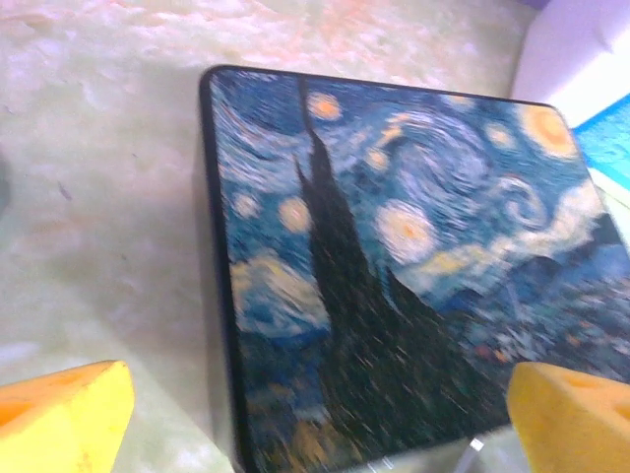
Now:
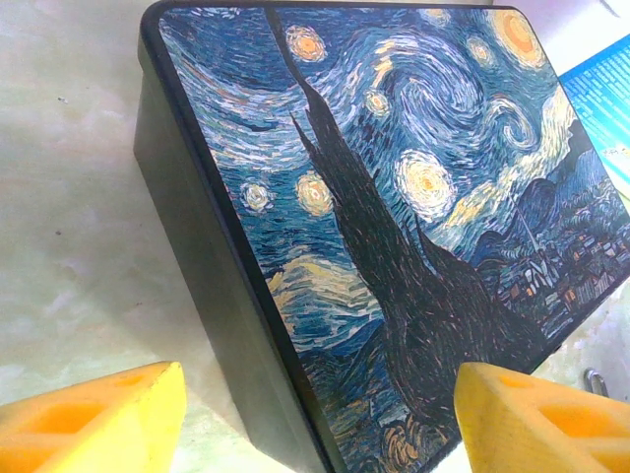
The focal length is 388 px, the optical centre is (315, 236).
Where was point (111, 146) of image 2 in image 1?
[168, 189]
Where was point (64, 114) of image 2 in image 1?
[135, 165]
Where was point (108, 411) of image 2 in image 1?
on the gripper
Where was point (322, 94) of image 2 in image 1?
[326, 143]
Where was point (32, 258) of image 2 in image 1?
[103, 274]
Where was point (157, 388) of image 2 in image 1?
on the gripper
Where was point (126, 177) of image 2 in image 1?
[177, 214]
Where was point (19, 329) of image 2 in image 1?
[88, 329]
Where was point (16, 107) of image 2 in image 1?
[102, 161]
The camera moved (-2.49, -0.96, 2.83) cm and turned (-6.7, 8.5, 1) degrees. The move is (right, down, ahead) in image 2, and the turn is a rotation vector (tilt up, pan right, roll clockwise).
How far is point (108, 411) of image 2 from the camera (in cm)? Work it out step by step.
In image 1: it moves with the camera, so can't triangulate
Depth ≈ 6.8 cm
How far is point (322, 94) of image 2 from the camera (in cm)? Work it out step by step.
In image 1: (326, 143)
Lens distortion: small
Corrected for the turn = (326, 143) rotated by (6.7, -8.5, -1) degrees = (265, 93)
Parallax in x = 265 - 322 = -57 px
Pixels from centre = 265 - 315 = -50 px
Depth = (focal length * move right - pixels from centre * move ahead) / parallax = (388 * (-2.49) - (-50) * 2.83) / (-57) = (-966.12 - (-141.5)) / (-57) = -824.62 / (-57) = 14.5 cm
